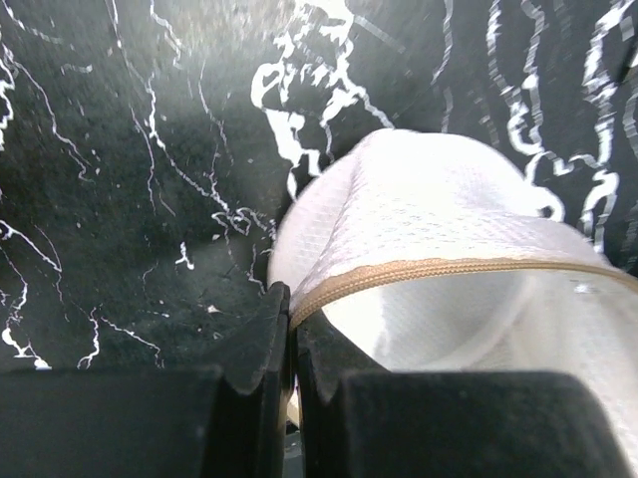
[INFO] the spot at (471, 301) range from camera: 7 inches
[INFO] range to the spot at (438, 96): 9 inches
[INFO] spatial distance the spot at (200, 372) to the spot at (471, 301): 6 inches
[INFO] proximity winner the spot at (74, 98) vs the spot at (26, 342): the spot at (74, 98)
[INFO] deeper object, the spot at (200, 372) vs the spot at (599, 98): the spot at (599, 98)
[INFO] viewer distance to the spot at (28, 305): 8 inches
